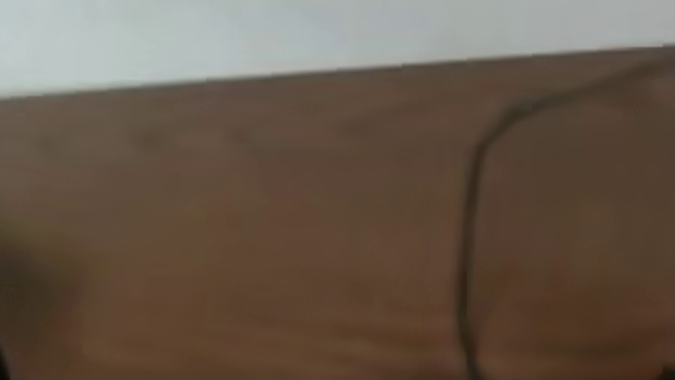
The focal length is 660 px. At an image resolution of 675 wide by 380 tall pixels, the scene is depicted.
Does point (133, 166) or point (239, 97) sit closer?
point (133, 166)

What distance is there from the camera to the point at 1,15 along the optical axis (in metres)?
0.670

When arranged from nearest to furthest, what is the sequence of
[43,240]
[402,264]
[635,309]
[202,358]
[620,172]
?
1. [635,309]
2. [202,358]
3. [402,264]
4. [620,172]
5. [43,240]

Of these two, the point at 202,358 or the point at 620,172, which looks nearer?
the point at 202,358

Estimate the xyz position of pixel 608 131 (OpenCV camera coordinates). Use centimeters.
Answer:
(20.7, -4.5, 50.3)

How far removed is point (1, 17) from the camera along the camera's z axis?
67.0cm

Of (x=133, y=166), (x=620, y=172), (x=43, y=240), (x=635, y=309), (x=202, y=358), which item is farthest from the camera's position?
(x=133, y=166)

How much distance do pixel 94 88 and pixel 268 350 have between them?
439mm

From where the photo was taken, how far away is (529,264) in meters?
0.416

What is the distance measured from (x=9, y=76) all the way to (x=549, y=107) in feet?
1.868

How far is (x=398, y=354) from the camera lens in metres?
0.382

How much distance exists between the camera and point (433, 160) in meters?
0.516

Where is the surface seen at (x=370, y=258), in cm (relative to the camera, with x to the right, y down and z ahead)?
(2.2, 4.5, 44.6)

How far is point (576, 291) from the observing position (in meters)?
0.394

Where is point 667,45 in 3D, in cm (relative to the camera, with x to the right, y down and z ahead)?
(29.3, -12.8, 58.0)

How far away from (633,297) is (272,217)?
25.0 cm

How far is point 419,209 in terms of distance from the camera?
1.555ft

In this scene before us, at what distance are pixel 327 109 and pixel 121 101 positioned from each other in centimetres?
24.0

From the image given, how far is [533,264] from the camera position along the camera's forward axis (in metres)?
0.416

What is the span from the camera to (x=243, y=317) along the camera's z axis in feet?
1.398

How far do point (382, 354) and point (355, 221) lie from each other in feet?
0.385

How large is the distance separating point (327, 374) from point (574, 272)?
0.526 feet

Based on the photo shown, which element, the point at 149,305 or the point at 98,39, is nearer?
the point at 149,305
